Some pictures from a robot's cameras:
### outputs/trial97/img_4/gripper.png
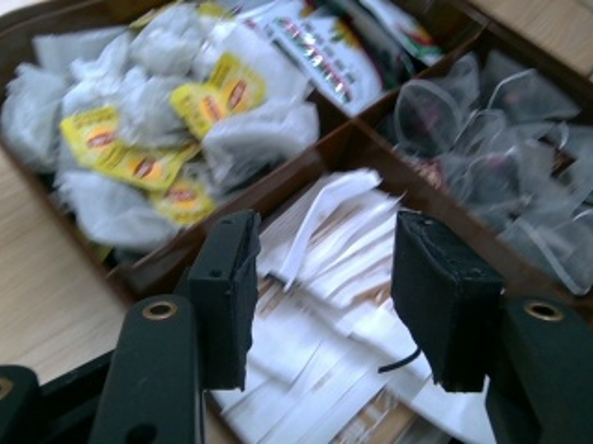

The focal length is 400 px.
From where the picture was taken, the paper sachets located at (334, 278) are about 6.2 inches away.
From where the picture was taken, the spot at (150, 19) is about 7.8 inches away.
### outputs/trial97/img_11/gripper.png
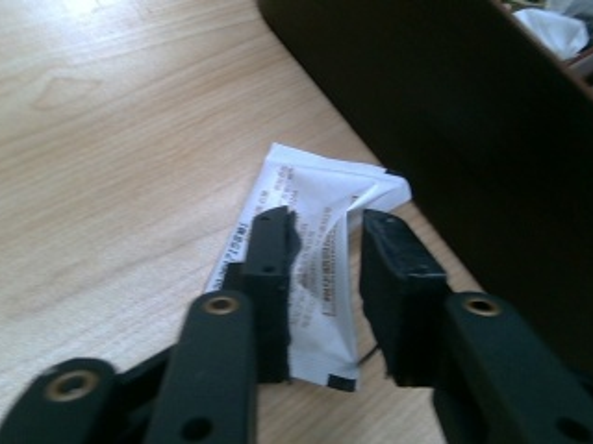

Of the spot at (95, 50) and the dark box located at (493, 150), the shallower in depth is the dark box located at (493, 150).
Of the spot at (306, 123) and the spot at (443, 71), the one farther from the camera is the spot at (306, 123).
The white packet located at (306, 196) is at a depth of 4.0 inches.
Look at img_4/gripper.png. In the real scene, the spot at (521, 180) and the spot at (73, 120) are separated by 8.2 inches, point to point.
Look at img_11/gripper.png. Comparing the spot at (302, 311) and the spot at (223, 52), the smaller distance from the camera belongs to the spot at (302, 311).
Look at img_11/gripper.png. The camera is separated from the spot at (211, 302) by 2.8 inches.
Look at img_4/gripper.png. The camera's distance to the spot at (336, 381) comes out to 5.8 inches.
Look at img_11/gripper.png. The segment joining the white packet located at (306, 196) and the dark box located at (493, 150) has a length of 1.9 inches.
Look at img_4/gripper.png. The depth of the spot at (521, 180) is 7.5 inches.
